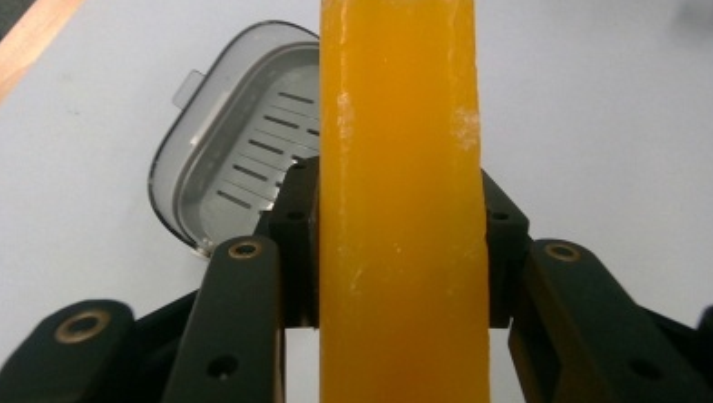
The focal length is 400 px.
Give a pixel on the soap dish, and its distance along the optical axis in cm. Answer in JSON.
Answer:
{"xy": [234, 146], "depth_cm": 20.7}

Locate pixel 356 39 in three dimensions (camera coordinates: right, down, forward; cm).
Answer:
(0.0, -3.4, 8.3)

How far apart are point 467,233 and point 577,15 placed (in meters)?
0.255

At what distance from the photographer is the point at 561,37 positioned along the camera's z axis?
254 mm

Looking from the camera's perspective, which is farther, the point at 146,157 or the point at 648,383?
the point at 146,157

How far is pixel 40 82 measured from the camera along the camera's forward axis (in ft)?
0.889

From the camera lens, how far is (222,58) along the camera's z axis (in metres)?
0.190

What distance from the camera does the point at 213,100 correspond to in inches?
7.57

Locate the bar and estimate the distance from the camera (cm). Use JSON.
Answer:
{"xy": [405, 207], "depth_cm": 7.8}

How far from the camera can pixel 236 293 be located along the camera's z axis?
64 mm

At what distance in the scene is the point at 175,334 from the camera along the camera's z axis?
7.1 cm

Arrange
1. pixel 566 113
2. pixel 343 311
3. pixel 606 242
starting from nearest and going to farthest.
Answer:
pixel 343 311 < pixel 606 242 < pixel 566 113

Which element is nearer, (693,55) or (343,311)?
(343,311)

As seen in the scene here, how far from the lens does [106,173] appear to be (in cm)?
24.8

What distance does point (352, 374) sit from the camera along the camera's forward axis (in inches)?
2.94

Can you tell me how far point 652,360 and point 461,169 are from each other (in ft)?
0.140

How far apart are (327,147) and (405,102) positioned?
0.018 metres

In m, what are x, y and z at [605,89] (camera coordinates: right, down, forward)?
(0.154, -0.069, 0.243)

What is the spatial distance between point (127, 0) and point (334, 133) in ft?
0.974
